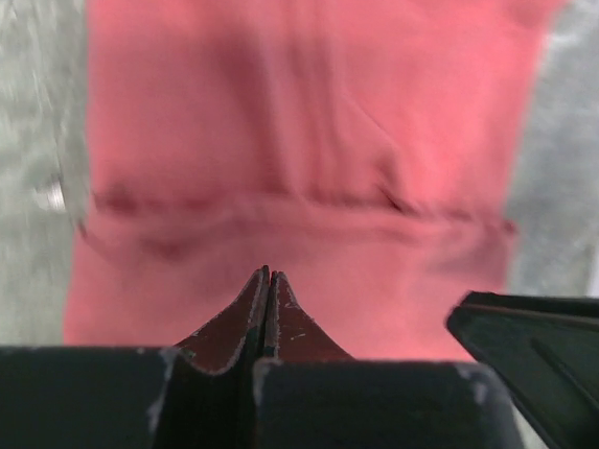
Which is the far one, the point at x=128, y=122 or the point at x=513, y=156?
The point at x=513, y=156.

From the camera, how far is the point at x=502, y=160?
Approximately 27.2cm.

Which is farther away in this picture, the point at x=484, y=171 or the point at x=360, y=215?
The point at x=484, y=171.

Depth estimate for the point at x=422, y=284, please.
Approximately 25.7cm.

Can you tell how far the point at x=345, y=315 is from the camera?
Approximately 23.2cm.

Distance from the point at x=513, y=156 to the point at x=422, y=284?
Approximately 10.9cm.

